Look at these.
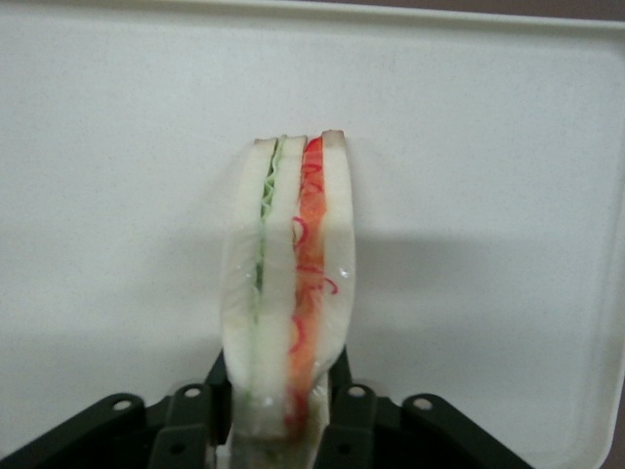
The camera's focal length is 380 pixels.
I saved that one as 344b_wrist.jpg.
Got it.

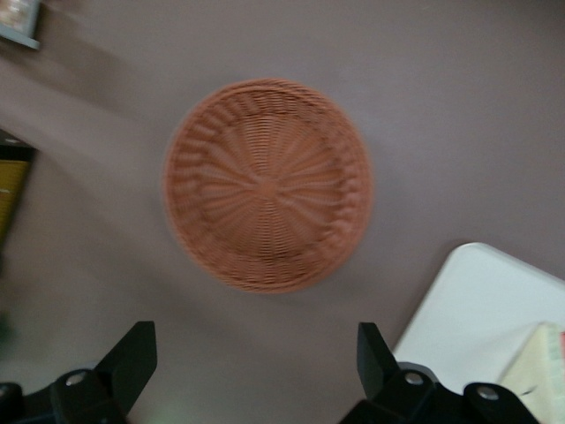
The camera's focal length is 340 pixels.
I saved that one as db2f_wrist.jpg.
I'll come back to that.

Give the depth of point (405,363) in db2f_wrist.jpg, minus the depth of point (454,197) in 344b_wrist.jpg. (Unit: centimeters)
31.0 cm
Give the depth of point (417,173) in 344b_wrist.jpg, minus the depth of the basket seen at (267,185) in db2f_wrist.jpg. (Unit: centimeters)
-30.6 cm
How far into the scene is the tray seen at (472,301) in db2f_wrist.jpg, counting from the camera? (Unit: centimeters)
About 49.8 cm
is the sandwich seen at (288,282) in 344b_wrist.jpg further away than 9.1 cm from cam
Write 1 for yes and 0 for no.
1
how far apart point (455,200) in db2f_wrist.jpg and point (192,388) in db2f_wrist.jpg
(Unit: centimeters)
About 52.2 cm
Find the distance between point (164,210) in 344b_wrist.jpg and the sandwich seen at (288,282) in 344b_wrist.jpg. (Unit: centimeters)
About 9.9 cm
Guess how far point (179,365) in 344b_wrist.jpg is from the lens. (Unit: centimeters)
About 21.4 cm
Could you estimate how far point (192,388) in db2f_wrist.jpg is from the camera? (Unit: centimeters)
About 58.3 cm
